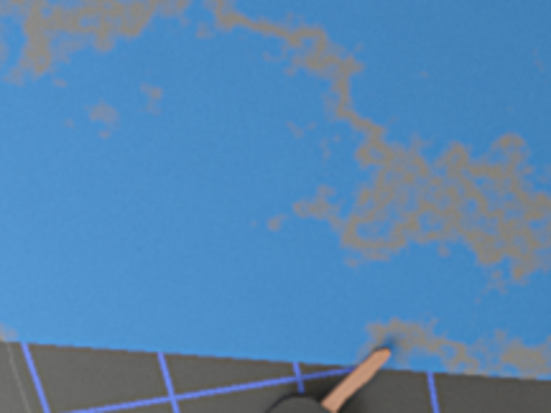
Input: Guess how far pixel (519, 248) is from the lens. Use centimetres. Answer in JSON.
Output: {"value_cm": 35.3}
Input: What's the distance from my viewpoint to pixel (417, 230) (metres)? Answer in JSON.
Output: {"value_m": 0.352}
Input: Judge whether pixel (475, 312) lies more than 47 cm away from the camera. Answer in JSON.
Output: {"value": false}
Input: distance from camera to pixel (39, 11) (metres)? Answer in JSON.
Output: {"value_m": 0.327}
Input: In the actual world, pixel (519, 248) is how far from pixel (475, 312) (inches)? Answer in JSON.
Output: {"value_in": 1.0}
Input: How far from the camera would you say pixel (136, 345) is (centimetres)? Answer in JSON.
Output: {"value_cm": 37.0}
